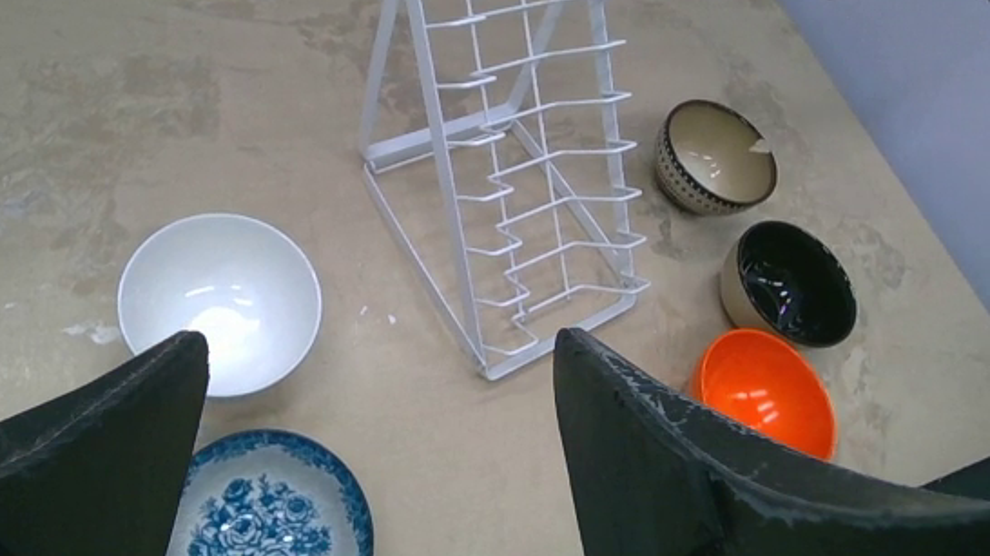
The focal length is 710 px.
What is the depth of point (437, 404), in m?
0.495
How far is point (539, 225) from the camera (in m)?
0.600
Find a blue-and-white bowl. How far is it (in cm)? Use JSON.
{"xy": [271, 549], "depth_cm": 41.0}
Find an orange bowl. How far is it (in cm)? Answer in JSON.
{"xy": [749, 373], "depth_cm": 54.3}
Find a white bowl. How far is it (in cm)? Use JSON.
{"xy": [225, 278], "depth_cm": 45.4}
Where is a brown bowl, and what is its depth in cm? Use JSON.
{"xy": [713, 160], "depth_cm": 66.6}
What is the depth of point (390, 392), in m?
0.490
